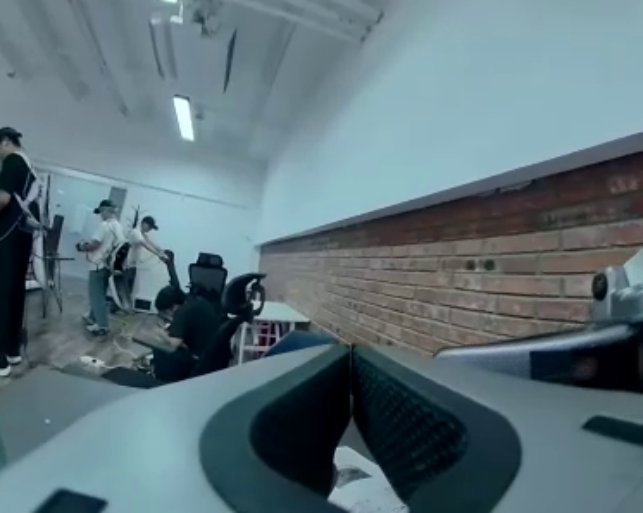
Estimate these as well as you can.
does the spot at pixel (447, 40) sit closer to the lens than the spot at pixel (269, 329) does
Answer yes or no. yes
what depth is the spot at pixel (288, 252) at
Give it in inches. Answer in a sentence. The depth is 116.7 inches.
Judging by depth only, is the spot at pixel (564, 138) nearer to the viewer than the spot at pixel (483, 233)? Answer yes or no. yes
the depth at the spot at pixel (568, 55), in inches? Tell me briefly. 14.1 inches, roughly.
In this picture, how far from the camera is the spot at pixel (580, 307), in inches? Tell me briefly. 18.3 inches from the camera.
